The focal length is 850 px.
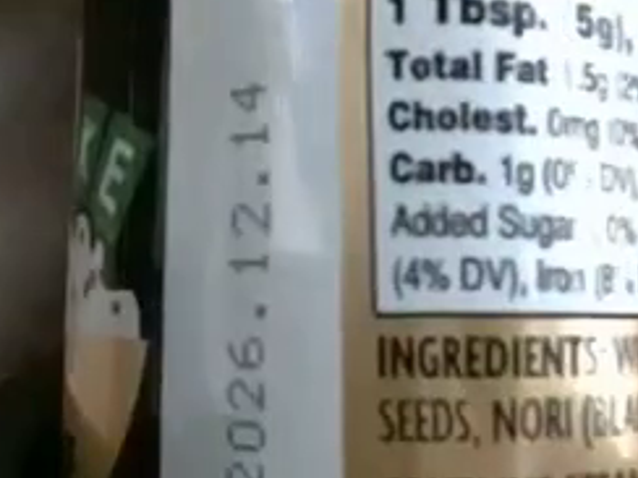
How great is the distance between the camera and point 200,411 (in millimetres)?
65

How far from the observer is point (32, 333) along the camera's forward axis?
215 millimetres

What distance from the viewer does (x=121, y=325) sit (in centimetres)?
7.0

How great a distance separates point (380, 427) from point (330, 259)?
0.50 inches

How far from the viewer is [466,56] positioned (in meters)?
0.065

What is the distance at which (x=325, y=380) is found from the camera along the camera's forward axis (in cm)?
6.3

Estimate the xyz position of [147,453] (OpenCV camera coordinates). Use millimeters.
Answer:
(-14, 17, 67)

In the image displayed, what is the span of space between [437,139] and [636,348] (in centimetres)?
2.4

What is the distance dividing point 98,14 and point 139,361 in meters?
0.033

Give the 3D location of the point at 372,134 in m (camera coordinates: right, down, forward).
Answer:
(0.004, -0.008, 0.064)

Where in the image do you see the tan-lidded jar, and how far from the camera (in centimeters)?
[461,272], 6.3 centimeters

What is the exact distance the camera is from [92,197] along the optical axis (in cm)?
7.5

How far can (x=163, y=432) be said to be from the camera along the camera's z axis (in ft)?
0.218

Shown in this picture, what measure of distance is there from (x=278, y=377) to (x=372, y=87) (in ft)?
0.075

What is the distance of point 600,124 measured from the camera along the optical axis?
0.070m
